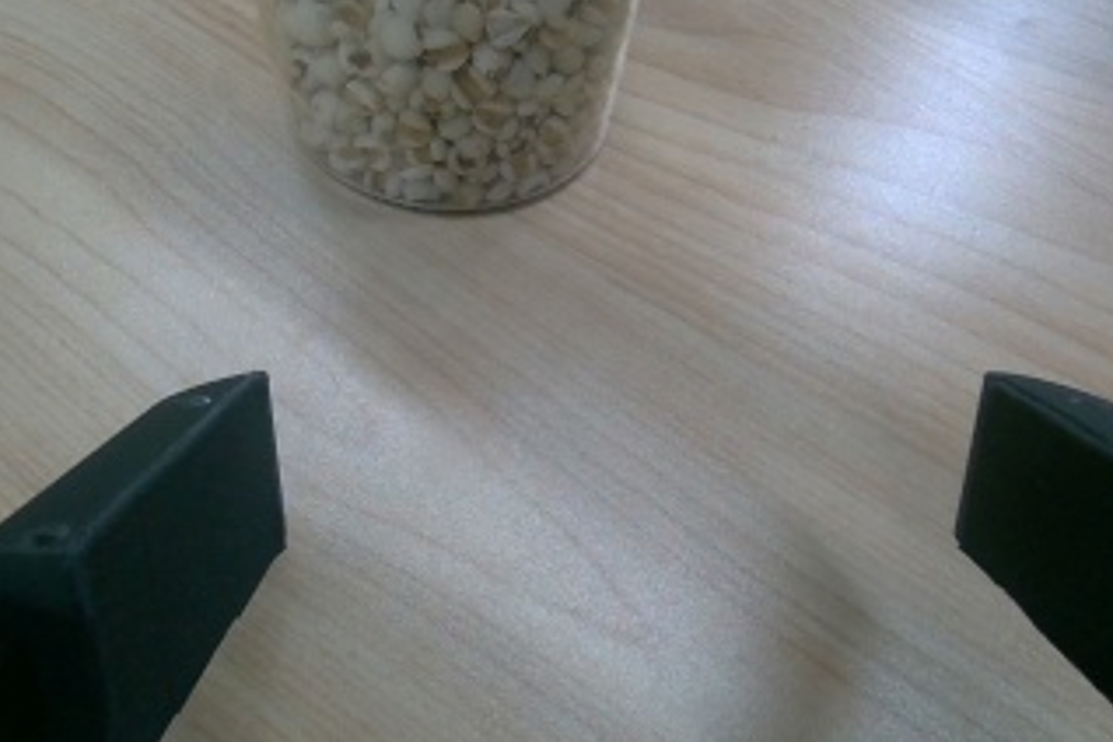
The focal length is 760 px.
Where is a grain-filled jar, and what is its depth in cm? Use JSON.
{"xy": [449, 33], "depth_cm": 11.1}
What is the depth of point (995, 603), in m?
0.12
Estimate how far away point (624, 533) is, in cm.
11.4
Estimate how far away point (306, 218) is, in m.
0.14
